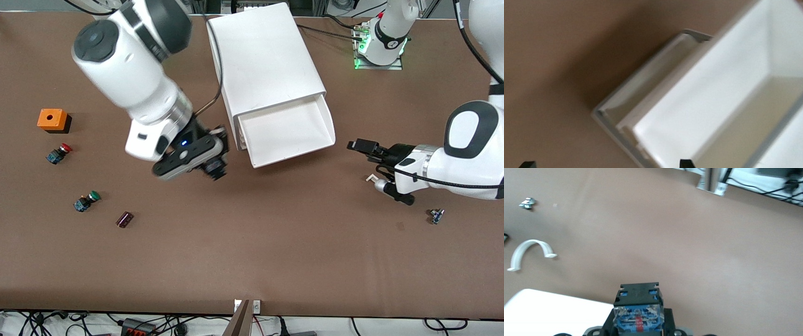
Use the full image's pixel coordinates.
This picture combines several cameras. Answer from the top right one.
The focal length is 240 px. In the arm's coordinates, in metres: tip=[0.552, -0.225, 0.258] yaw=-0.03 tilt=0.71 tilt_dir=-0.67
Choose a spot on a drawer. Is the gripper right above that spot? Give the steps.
Drawer: pixel (722, 102)
Spot straight below the gripper: (515, 48)
Error right in the image ≈ 0.265 m
Error up in the image ≈ -0.103 m
Image right, in the arm's axes = (cos(yaw), sin(yaw)) = (cos(-0.03), sin(-0.03)) = (1.000, -0.030)
Image up, in the arm's axes = (-sin(yaw), cos(yaw)) = (0.030, 1.000)
Move = error right × image right + error up × image up = 0.265 × (1.000, -0.030) + (-0.103) × (0.030, 1.000) = (0.262, -0.111) m
Goal = tip + move = (0.552, -0.225) + (0.262, -0.111) = (0.814, -0.336) m
Length of the move = √(0.262² + (-0.111)²) = 0.285 m
Lined up (within 0.02 m)? 0.285 ≥ 0.02, so no
